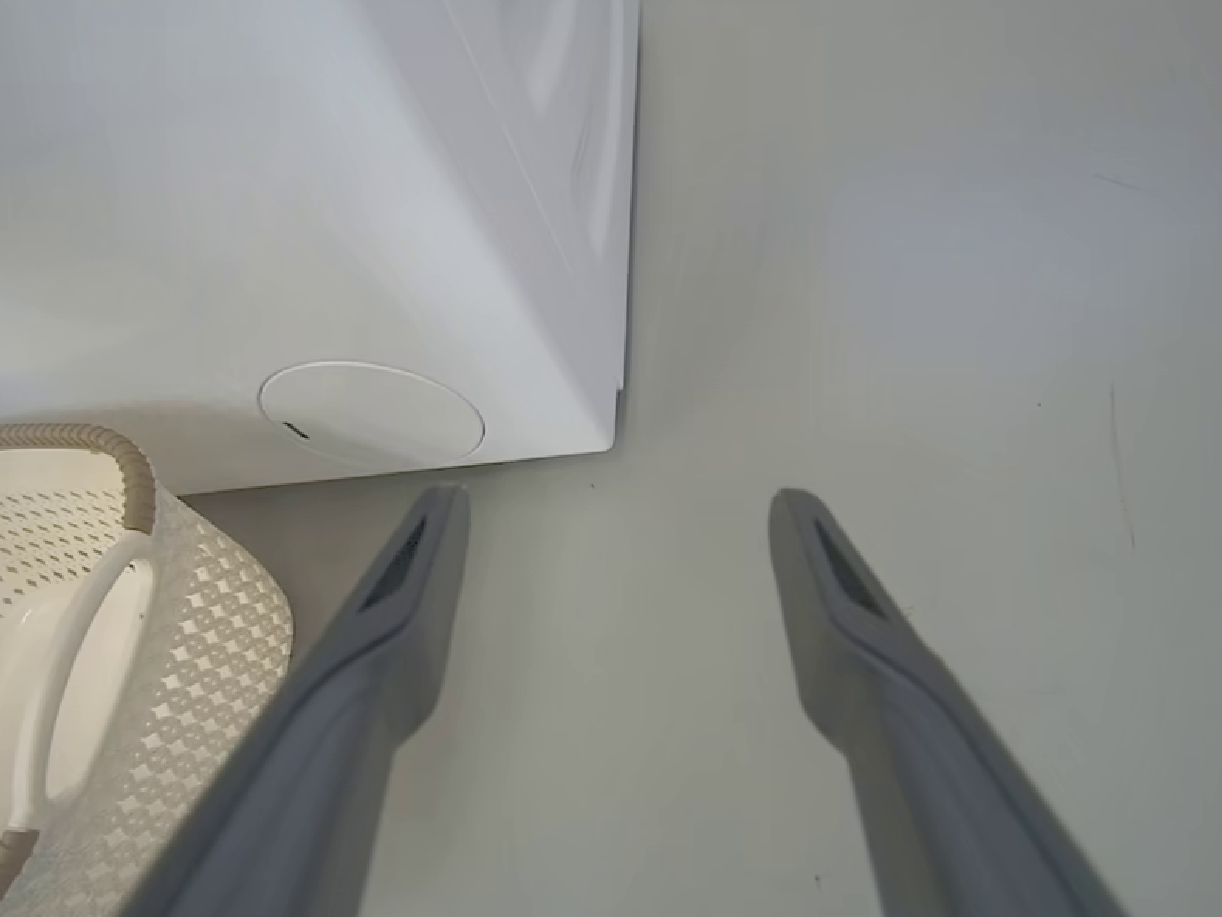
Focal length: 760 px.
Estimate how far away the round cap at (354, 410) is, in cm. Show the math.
True size ≈ 10.5 cm
Edge pixels: (259, 395), (482, 432)
Apparent size = √((482 − 259)² + (432 − 395)²) = 226 px
Depth = focal length × true size ÷ apparent size = 760 × 10.5 ÷ 226 = 35.3 cm
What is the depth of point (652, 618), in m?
0.358
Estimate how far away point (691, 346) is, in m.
0.436
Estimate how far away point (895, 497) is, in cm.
35.4
